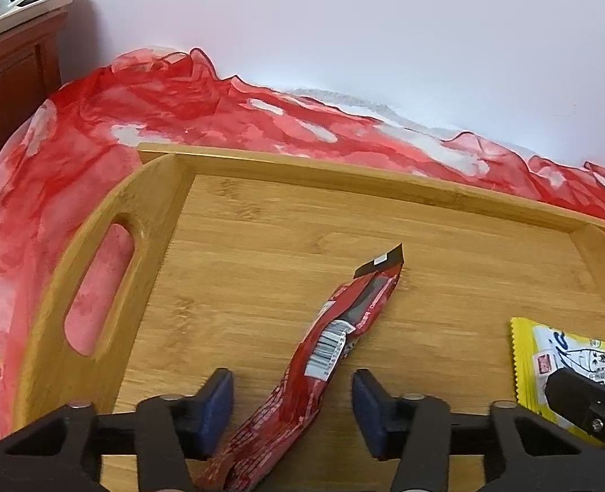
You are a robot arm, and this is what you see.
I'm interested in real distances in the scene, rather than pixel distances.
- I'd like to know the distance between the point at [443, 322] and the point at [524, 114]. Use a full sentence.
- The point at [443, 322] and the point at [524, 114] sit about 43.2 cm from each other.
- I'd like to know the distance between the point at [86, 156] and the point at [375, 96]. Use a full sentence.
- The point at [86, 156] and the point at [375, 96] sit about 36.2 cm from each other.
- I'd like to know the distance between the point at [391, 438] and the point at [69, 444]. Use a full sentence.
- The point at [391, 438] and the point at [69, 444] sit about 7.5 cm from each other.
- Which is further into the scene, the point at [86, 156] or the point at [443, 322]? Use a full sentence.
- Of the point at [86, 156] and the point at [443, 322], the camera is farther from the point at [86, 156].
- Distance of the point at [524, 114] from the lens? Use a full sentence.
- In camera coordinates, the point at [524, 114] has a depth of 50.2 cm.
- Which one is more in the foreground, the point at [375, 96] or the point at [391, 438]? Use a full sentence.
- Out of the point at [375, 96] and the point at [391, 438], closest to the camera is the point at [391, 438].
- Estimate how far from the lens the point at [69, 444] is. Use a full sentence.
- The z-distance from the camera to the point at [69, 444] is 6.9 cm.
